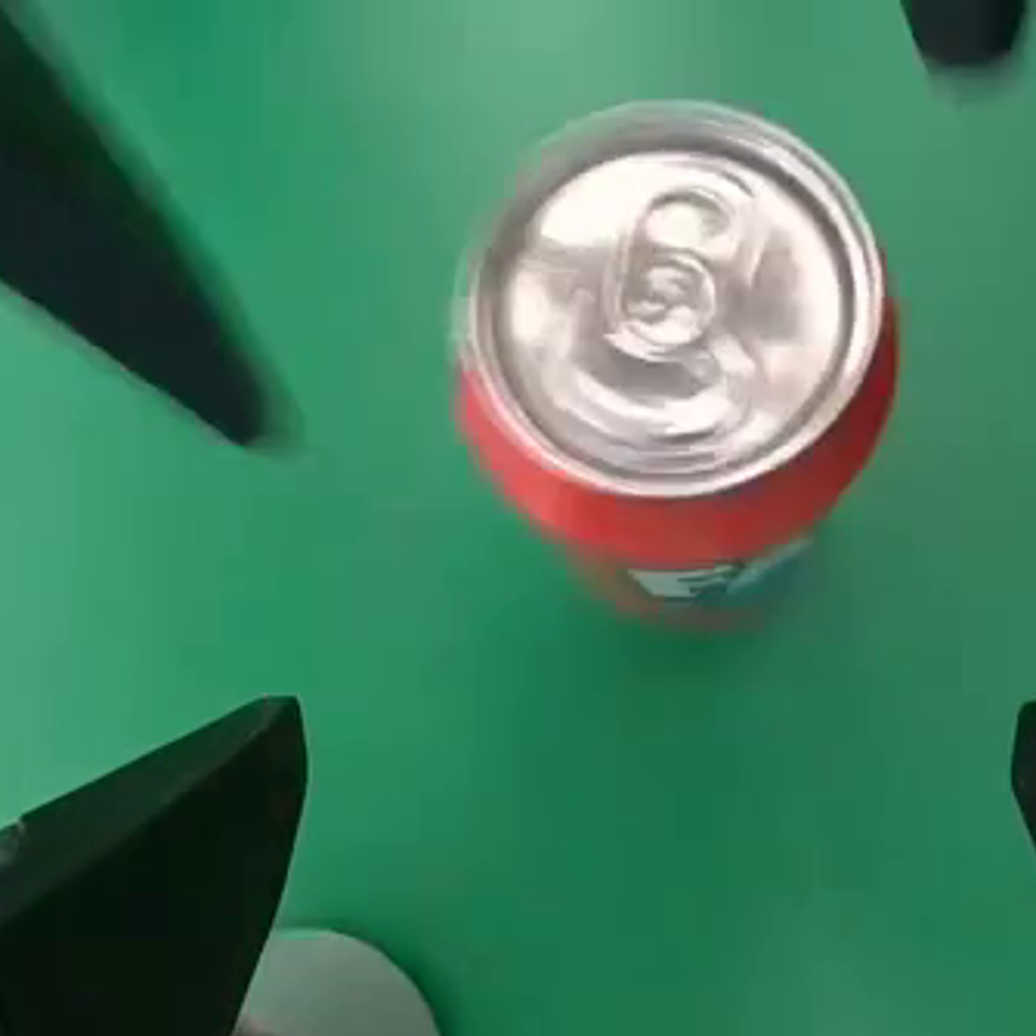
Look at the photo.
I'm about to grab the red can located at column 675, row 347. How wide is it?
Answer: 6.1 centimetres
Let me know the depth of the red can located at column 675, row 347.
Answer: 12.6 centimetres
